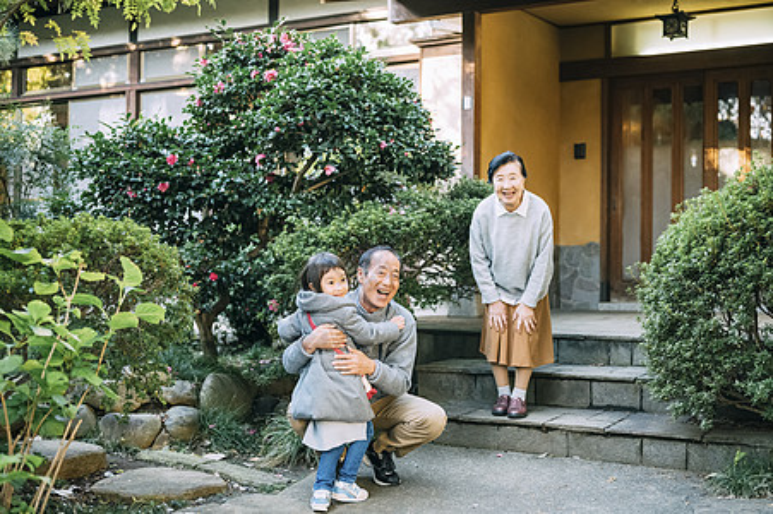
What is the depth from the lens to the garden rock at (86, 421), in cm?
574.2
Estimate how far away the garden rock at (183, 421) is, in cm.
596.5
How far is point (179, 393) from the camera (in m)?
6.281
